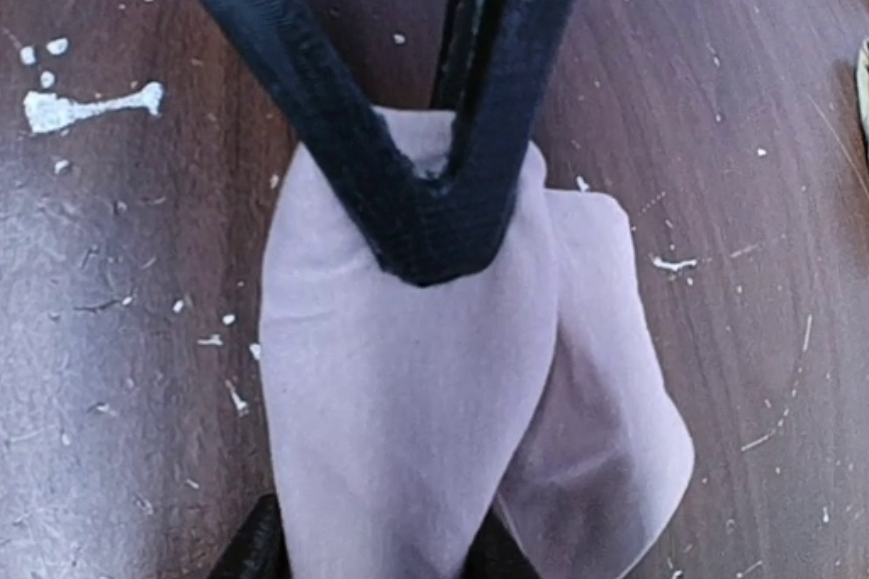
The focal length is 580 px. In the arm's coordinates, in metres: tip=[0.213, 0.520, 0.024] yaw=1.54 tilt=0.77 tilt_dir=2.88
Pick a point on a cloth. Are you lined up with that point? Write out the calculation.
Cloth: pixel (501, 386)
Going straight down, the gripper lands at: (369, 522)
Gap right in the picture ≈ 0.017 m
Gap up in the picture ≈ 0.024 m
Picture right, in the arm's axes = (cos(yaw), sin(yaw)) = (cos(1.54), sin(1.54)) = (0.031, 1.000)
Picture up, in the arm's axes = (-sin(yaw), cos(yaw)) = (-1.000, 0.031)
Move = gap right · picture right + gap up · picture up = 0.017 · (0.031, 1.000) + 0.024 · (-1.000, 0.031) = (-0.023, 0.018) m
New position = tip + move = (0.213, 0.520) + (-0.023, 0.018) = (0.190, 0.538) m
Length of the move = √((-0.023)² + 0.018²) = 0.029 m
Lined up (within 0.02 m)? 0.029 ≥ 0.02, so no
